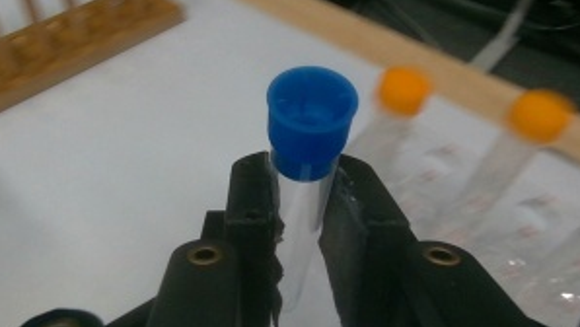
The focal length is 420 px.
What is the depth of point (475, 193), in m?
0.201
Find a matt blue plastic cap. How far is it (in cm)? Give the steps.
Position in the image: (312, 94)
Opposite edges: (269, 123), (349, 123)
Size in the image = 349 - 269 = 80 px
Actual size ~ 1.2 cm
Distance from the camera = focal length * actual size / size in the image = 420 * 1.2 / 80 = 6.3 cm
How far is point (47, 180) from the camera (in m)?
0.278
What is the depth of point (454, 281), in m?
0.065
